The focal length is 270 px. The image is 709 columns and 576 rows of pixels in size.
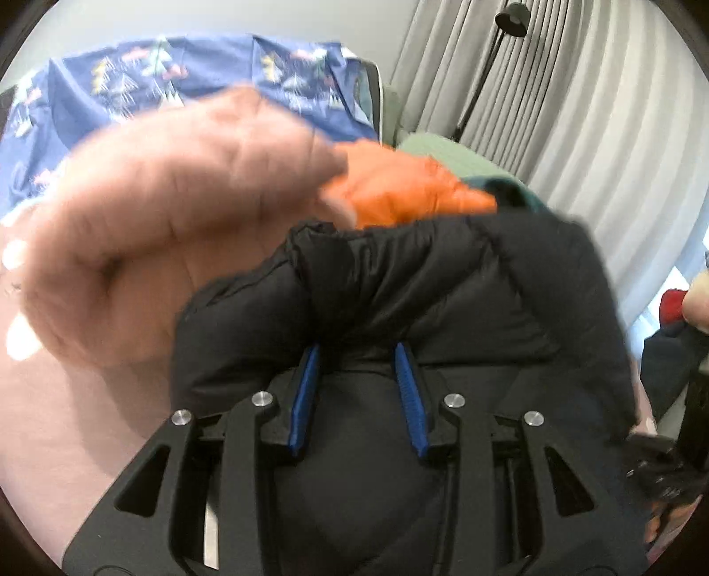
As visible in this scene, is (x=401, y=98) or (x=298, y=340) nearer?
(x=298, y=340)

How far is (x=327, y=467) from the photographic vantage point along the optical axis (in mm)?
65

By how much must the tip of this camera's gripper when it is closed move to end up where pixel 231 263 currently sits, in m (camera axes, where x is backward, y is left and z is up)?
(-0.007, 0.067, 0.045)

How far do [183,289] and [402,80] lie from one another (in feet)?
4.99

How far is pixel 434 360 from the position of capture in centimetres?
11.4

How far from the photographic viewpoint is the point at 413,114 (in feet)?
3.84

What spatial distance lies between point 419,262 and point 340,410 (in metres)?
0.07

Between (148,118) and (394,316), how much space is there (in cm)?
17.8

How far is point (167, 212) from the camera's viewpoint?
3.88 inches

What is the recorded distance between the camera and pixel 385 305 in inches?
4.54

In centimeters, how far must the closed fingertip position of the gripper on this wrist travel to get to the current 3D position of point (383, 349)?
1.9

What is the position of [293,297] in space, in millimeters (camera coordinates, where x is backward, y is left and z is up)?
(-102, 24, -6)

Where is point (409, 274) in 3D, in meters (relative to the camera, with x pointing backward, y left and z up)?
(-0.118, -0.023, 0.004)

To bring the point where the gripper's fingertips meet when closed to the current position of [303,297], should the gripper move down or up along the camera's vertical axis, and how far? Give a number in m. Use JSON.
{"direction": "up", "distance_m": 0.029}

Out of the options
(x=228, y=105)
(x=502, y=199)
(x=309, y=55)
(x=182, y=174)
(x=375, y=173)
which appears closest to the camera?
(x=182, y=174)

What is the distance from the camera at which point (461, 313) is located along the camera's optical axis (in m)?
0.12

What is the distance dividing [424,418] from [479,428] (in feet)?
0.05

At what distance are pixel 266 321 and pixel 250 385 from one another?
0.02 m

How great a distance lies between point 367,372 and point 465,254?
0.07 meters

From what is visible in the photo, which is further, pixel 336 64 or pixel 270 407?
pixel 336 64

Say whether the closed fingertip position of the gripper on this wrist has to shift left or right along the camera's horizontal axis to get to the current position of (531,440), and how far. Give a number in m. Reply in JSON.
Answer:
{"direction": "right", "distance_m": 0.047}

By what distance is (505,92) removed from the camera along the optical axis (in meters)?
0.77

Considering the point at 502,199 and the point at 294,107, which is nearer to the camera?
the point at 502,199

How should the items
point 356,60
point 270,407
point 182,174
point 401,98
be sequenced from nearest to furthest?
point 270,407 → point 182,174 → point 356,60 → point 401,98

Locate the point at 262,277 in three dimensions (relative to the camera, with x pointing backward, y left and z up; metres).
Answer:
(-0.101, 0.036, 0.002)

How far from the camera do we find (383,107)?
1.00 metres

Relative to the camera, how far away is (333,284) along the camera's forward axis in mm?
106
